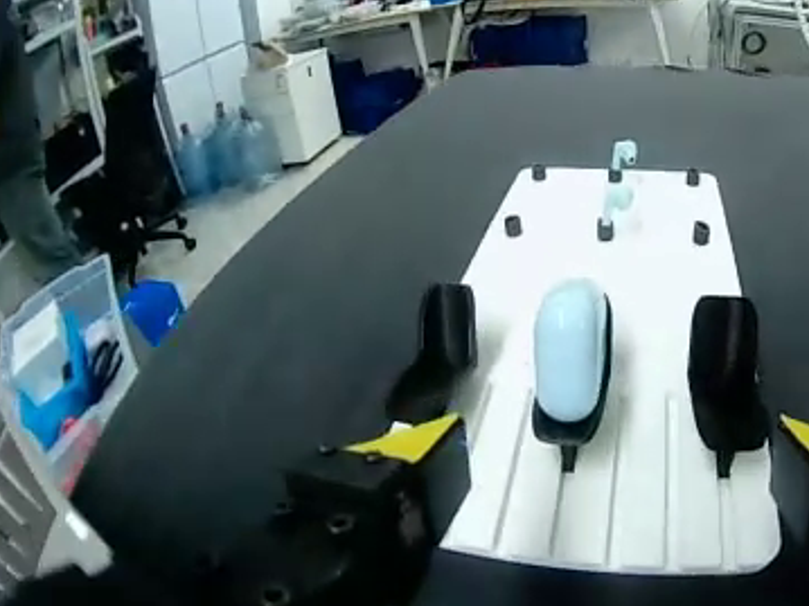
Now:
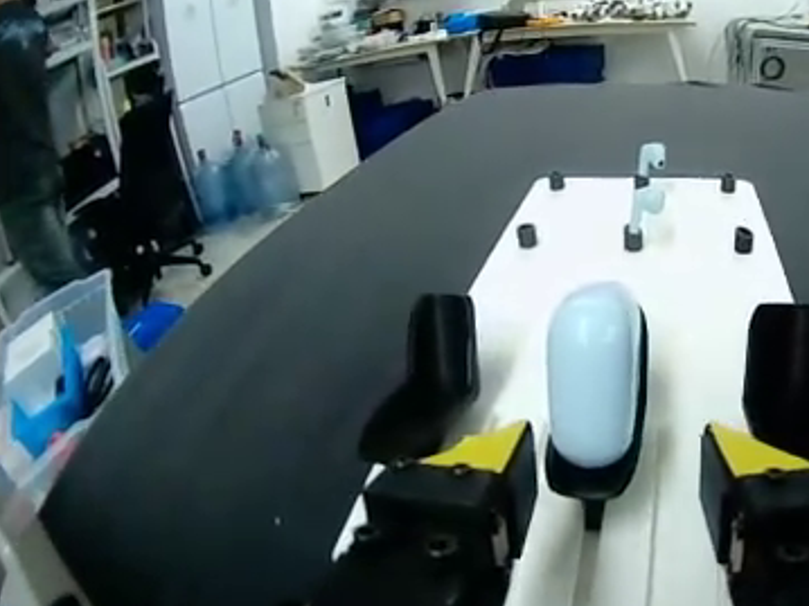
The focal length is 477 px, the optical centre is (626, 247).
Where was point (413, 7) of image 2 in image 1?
out of view
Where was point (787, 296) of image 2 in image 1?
[734, 285]
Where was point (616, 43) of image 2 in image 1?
[598, 15]
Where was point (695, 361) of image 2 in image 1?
[652, 336]
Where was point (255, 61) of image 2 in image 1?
[238, 33]
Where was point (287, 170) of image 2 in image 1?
[269, 141]
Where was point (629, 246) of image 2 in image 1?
[602, 236]
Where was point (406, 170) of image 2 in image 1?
[397, 159]
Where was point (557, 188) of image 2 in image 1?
[539, 178]
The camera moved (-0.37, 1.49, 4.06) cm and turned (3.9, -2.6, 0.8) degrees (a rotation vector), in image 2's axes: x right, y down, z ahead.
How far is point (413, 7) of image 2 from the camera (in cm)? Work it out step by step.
Match in image 1: out of view, so can't triangulate
Depth ~ 288.4 cm
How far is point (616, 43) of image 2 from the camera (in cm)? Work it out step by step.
Match in image 1: (598, 15)
Lens distortion: too large to triangulate
Depth ~ 289.6 cm
